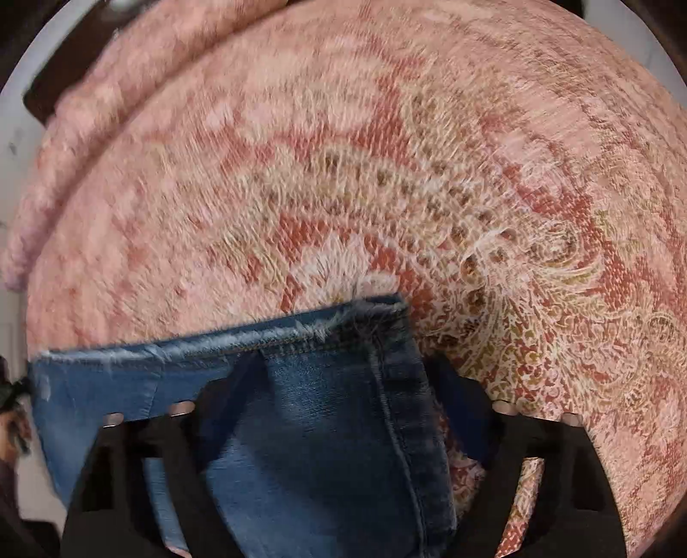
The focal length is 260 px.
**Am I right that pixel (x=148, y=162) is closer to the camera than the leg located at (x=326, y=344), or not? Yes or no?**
no

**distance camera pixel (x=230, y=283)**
5.6 in

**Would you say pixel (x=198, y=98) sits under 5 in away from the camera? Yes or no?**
no

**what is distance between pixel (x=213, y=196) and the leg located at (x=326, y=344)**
5.3 in

